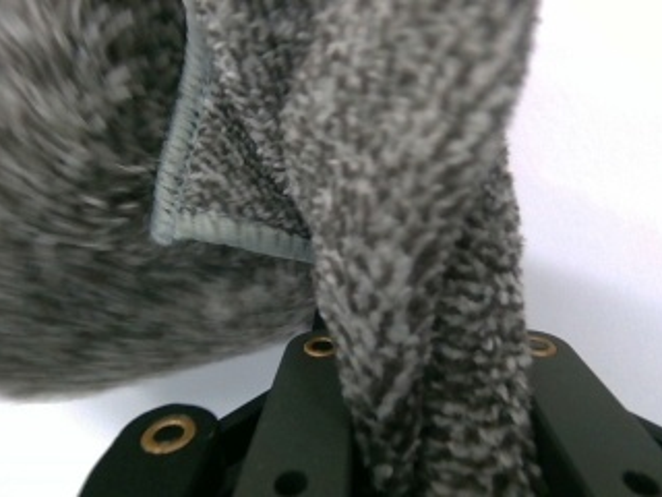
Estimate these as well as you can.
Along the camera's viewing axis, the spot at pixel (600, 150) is 162 millimetres out.
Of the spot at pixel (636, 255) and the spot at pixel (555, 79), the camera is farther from the spot at pixel (555, 79).
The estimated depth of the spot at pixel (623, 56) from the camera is 171 millimetres.
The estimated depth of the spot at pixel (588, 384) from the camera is 67 millimetres.
